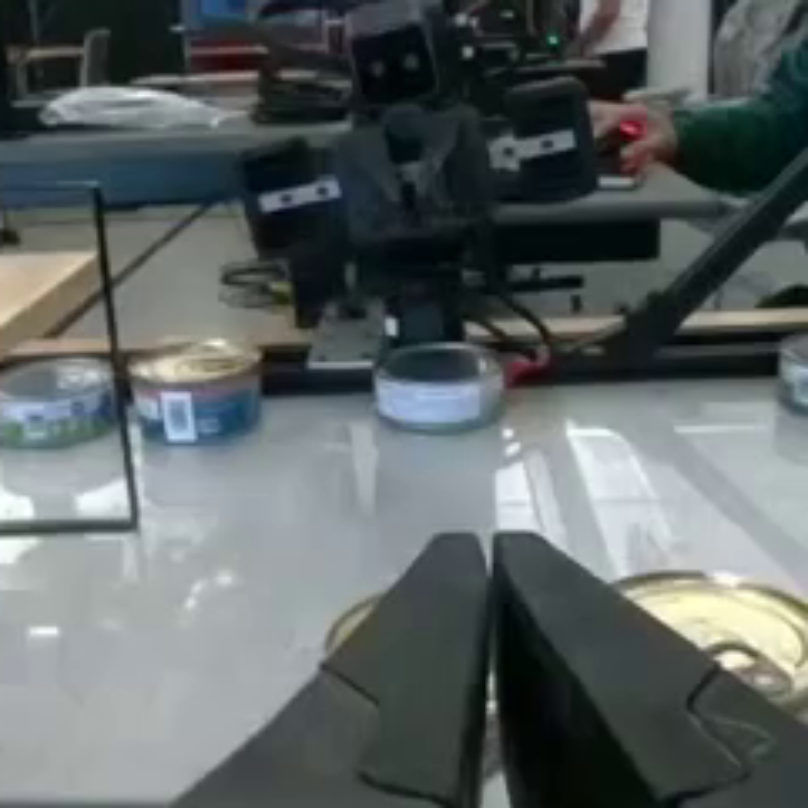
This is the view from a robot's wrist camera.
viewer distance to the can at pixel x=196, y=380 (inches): 26.7
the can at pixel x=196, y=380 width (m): 0.078
